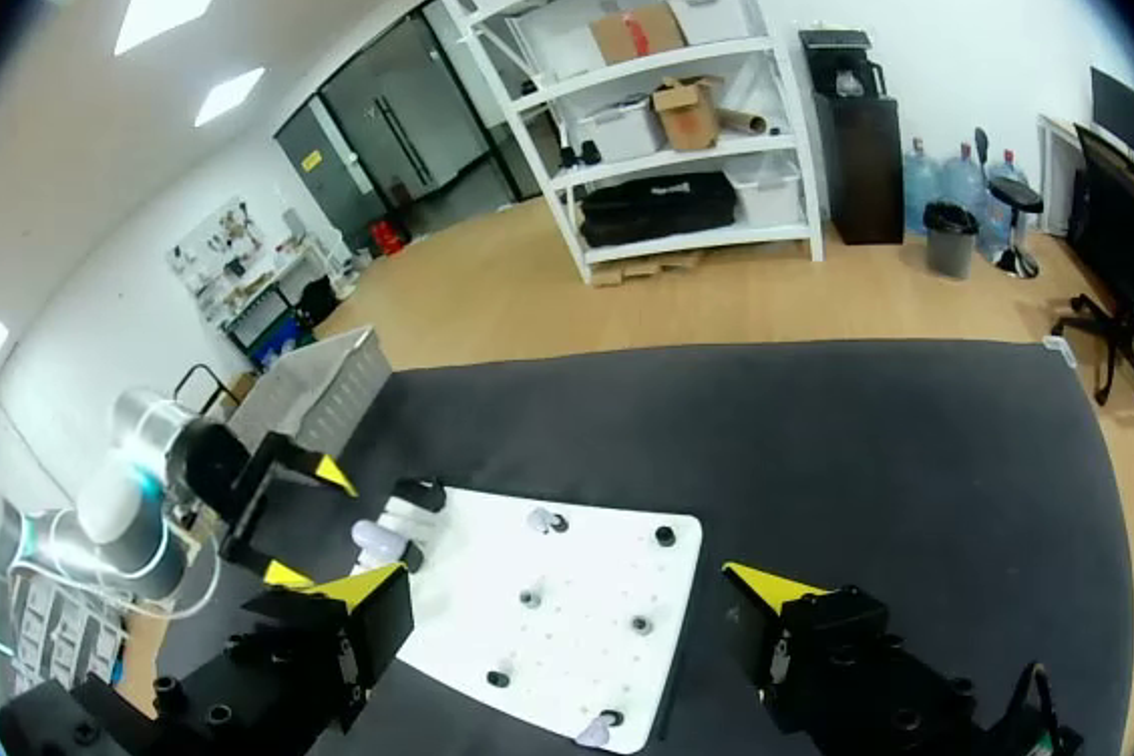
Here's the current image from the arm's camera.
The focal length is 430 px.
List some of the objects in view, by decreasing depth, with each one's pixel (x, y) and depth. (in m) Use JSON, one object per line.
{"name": "black bag", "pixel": [318, 300], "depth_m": 3.694}
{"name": "black bag", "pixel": [640, 210], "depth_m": 1.824}
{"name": "white metal shelf", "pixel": [738, 234], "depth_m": 1.708}
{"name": "white plastic storage bin", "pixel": [767, 190], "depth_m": 1.512}
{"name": "white plastic storage bin", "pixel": [630, 129], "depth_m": 1.404}
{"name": "white metal shelf", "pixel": [730, 143], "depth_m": 1.335}
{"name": "cardboard box", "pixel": [688, 117], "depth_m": 1.254}
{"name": "white plastic crate", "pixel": [328, 443], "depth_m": 0.495}
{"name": "white pegboard", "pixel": [555, 618], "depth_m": 0.261}

